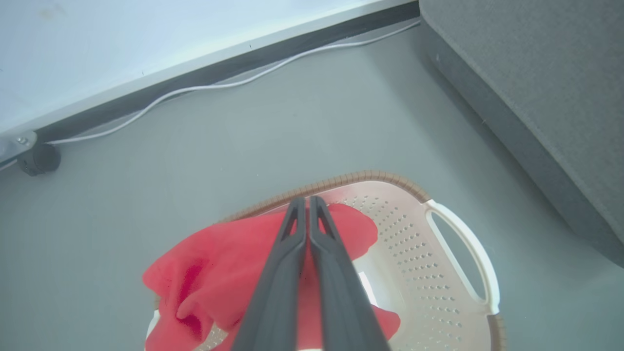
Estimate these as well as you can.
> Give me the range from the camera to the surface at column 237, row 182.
0.452 meters
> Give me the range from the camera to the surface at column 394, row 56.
0.559 meters
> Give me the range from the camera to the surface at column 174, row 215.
0.430 meters
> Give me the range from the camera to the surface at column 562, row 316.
0.348 meters
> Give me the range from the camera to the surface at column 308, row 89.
0.528 meters
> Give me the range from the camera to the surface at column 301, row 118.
0.501 meters
